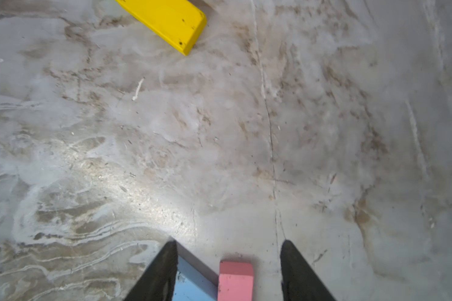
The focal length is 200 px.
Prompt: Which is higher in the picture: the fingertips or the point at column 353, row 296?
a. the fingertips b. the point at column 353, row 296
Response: a. the fingertips

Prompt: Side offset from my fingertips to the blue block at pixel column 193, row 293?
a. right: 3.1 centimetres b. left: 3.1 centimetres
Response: b. left: 3.1 centimetres

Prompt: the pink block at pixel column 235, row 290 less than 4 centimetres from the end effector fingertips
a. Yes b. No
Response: b. No

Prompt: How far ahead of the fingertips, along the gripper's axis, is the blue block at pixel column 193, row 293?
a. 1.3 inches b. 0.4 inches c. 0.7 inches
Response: a. 1.3 inches

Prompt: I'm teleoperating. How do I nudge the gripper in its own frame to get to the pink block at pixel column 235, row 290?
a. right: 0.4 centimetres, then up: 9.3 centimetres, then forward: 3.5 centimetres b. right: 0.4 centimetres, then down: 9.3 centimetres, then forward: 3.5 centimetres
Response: b. right: 0.4 centimetres, then down: 9.3 centimetres, then forward: 3.5 centimetres

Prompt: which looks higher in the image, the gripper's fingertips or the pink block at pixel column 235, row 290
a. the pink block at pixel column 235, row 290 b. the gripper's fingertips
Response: b. the gripper's fingertips

